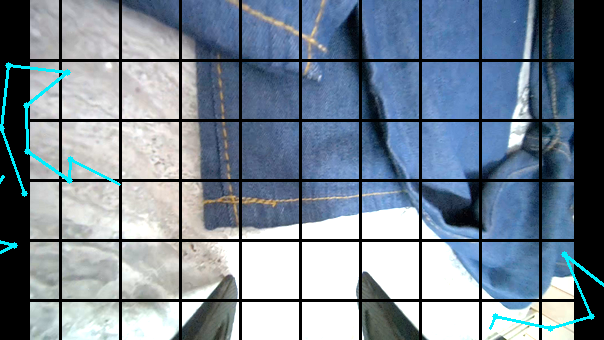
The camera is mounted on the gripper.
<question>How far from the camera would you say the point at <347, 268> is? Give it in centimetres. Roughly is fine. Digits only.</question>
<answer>14</answer>
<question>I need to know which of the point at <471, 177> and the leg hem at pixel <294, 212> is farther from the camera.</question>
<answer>point at <471, 177></answer>
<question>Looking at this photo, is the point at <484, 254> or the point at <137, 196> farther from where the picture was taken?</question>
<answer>point at <484, 254></answer>
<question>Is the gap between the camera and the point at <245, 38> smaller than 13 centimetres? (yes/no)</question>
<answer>yes</answer>
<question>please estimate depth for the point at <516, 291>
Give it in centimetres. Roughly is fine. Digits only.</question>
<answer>22</answer>
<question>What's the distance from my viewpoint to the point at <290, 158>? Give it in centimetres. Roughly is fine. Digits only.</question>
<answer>9</answer>
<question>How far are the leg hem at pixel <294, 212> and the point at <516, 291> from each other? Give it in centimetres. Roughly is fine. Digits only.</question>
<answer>30</answer>
